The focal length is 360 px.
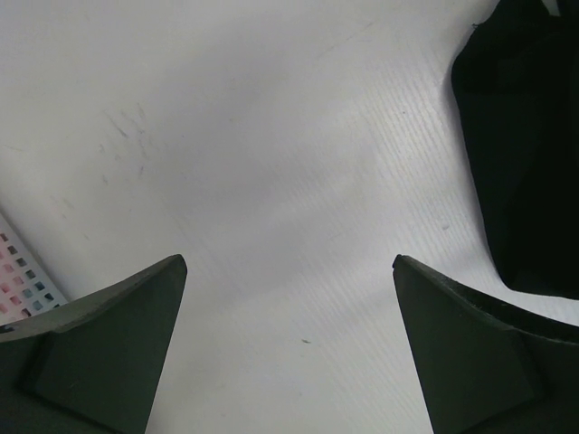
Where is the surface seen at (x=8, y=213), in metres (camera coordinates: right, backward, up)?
(-0.216, -0.268, 0.007)

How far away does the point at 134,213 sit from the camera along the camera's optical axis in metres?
0.260

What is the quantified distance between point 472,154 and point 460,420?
173 millimetres

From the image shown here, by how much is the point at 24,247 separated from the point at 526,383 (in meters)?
0.316

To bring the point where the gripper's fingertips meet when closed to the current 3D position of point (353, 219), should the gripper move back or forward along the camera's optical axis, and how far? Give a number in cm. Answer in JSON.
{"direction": "forward", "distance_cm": 9.9}

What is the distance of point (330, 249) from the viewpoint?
0.256 meters

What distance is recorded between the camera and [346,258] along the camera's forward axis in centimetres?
25.7

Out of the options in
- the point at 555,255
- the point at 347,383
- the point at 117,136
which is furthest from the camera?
the point at 347,383

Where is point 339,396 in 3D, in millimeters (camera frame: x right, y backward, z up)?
(39, -290, -143)

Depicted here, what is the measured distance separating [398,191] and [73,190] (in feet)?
0.767

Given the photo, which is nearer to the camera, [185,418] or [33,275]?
[33,275]

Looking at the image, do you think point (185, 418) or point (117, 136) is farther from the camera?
point (185, 418)

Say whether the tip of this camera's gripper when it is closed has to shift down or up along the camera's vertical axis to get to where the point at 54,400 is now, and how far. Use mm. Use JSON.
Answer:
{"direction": "down", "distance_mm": 18}

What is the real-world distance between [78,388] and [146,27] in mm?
224

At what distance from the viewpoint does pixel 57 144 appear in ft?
0.822

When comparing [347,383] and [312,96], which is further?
[347,383]

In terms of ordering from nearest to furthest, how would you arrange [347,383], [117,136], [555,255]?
[555,255] → [117,136] → [347,383]

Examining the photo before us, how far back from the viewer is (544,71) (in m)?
0.188

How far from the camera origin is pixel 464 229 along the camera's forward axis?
245 millimetres

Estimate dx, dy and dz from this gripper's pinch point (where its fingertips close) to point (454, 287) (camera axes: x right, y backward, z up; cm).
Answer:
(5.0, 4.5, -0.2)

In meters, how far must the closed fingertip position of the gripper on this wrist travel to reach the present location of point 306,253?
0.110

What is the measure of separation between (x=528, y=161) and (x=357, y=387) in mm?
206

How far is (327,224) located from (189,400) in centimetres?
19.6

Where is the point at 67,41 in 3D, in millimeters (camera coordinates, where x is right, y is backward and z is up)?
(-148, -231, 120)

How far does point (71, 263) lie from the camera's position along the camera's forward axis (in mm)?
275

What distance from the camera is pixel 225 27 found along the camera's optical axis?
0.726 ft

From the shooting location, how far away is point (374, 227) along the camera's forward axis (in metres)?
0.249
